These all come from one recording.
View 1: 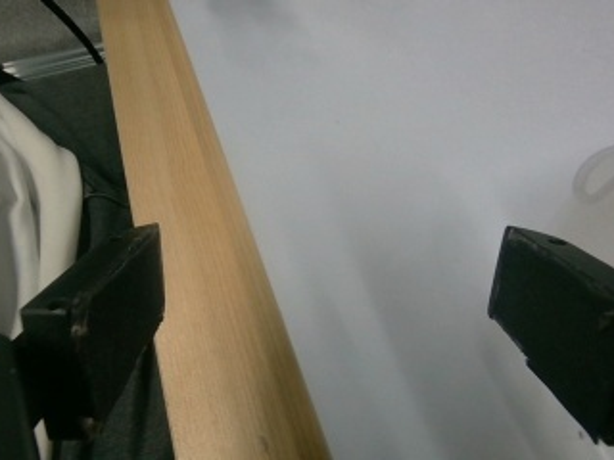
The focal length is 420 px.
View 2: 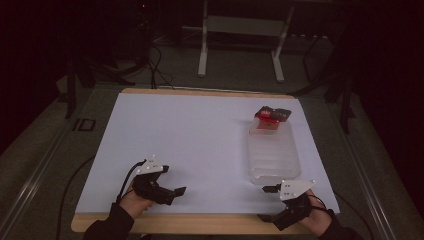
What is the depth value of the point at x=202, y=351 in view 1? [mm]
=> It's 169 mm away.
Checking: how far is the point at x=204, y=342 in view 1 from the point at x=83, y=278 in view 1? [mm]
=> Close to 108 mm.
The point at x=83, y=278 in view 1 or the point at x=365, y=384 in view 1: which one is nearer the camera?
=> It's the point at x=83, y=278 in view 1.
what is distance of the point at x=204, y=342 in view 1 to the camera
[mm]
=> The depth is 171 mm.
